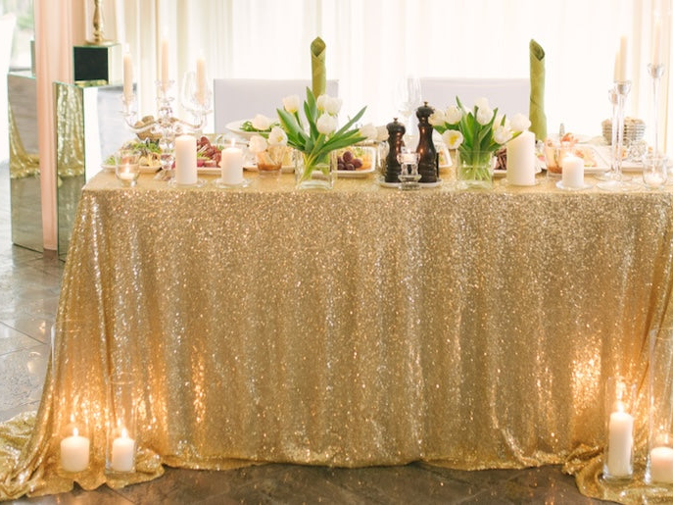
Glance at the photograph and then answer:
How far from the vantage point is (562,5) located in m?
5.26

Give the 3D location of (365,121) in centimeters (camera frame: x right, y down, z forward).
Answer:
(13, -56, 548)

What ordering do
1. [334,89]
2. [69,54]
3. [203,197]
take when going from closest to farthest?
[203,197]
[334,89]
[69,54]

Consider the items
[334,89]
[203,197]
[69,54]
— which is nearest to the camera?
[203,197]

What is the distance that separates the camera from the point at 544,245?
2789mm

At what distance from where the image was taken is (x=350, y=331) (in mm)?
2876

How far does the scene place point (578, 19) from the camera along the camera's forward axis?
208 inches

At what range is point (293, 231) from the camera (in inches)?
111

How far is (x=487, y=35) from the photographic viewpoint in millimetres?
5371

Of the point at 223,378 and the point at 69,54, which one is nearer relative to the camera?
the point at 223,378

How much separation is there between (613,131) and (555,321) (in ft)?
1.59

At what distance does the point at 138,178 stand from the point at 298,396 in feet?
2.04

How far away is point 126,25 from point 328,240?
2.81 meters

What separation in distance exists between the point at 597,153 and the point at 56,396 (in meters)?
1.41

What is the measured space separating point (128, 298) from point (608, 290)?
1.06 metres

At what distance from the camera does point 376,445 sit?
116 inches

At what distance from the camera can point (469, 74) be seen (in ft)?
17.8

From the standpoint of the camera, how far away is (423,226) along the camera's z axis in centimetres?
280

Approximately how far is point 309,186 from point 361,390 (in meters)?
0.48

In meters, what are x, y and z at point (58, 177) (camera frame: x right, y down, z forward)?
(-1.06, -0.29, 4.97)

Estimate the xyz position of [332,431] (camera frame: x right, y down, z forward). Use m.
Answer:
(-0.01, 0.41, 2.96)

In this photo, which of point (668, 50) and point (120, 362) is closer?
point (120, 362)

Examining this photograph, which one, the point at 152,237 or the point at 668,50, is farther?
the point at 668,50
